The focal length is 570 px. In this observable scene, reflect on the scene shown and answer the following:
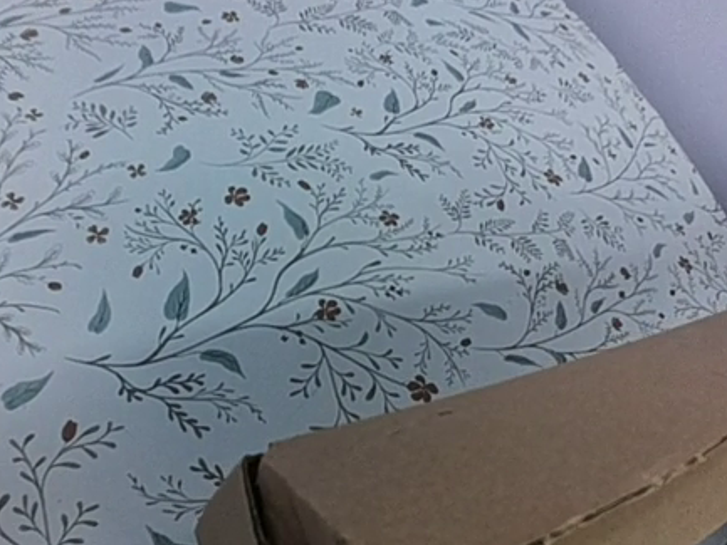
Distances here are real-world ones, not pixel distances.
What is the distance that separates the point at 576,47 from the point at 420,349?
0.495 m

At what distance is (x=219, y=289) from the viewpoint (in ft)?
1.067

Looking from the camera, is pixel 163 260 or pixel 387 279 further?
pixel 387 279

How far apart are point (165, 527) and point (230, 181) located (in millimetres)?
219

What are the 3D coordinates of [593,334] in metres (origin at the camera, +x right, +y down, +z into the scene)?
(0.173, 0.045, 0.406)

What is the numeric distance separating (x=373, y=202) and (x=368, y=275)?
0.201ft

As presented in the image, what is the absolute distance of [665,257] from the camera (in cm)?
48.8

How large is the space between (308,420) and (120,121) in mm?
239

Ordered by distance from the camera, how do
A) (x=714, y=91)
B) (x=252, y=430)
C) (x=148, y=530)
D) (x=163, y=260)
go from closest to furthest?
(x=148, y=530) → (x=252, y=430) → (x=163, y=260) → (x=714, y=91)

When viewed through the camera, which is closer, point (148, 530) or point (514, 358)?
point (148, 530)

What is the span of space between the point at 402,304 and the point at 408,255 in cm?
3.9

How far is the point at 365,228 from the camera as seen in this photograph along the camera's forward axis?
0.383 metres

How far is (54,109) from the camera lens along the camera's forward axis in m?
0.350

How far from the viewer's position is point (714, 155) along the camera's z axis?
0.630 m

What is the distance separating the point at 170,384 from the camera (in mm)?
287

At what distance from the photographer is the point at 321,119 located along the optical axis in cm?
42.4

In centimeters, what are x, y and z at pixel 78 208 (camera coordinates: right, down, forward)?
(-17.4, -4.1, 32.0)

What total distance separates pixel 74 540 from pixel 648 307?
0.448 meters

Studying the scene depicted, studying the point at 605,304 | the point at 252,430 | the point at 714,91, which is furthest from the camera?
the point at 714,91

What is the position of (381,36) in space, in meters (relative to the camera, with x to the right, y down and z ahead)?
(0.018, -0.223, 0.509)

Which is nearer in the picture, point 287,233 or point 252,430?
point 252,430

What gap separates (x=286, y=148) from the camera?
0.397 m

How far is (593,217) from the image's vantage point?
0.476 meters
